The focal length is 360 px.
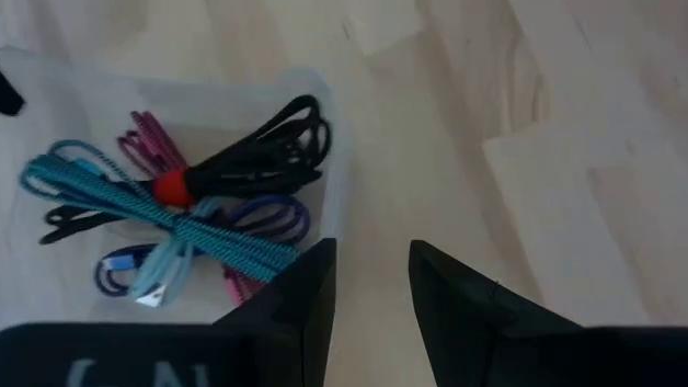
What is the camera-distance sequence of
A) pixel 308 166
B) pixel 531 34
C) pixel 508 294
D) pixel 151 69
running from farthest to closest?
pixel 151 69, pixel 531 34, pixel 308 166, pixel 508 294

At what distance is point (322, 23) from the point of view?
0.230m

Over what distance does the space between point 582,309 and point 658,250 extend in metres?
0.052

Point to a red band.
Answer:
(173, 189)

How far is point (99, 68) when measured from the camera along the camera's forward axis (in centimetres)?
25.4

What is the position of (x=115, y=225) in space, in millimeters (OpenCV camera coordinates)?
(-155, 22, 240)

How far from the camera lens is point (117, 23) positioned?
25.5cm

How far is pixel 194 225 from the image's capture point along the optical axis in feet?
0.587

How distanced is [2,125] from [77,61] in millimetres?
75

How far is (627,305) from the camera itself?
189 millimetres

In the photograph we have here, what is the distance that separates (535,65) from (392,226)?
12.6cm

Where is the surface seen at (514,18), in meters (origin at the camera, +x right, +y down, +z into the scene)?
(0.102, -0.105, 0.210)

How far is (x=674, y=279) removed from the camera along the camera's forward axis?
0.612 ft

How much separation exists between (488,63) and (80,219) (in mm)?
253

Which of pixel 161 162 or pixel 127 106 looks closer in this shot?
pixel 161 162

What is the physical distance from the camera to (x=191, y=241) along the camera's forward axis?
0.180 metres

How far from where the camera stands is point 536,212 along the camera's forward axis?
0.200 metres
